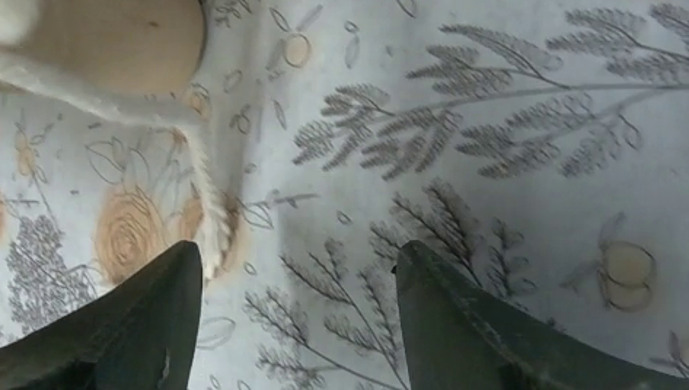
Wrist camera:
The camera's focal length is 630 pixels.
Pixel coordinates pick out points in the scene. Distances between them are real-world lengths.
The segment joining the point at column 449, row 154 and the point at column 297, row 82 has a length of 5.0 cm.
In this image, the depth of the point at column 676, row 54 is roughly 12.3 cm.
The point at column 449, row 154 has a depth from the camera of 15.0 cm.
Measured from the camera, the point at column 495, row 67 is 14.3 cm away.
The vector from the point at column 676, row 54 to the point at column 201, row 57 has a length of 13.2 cm.
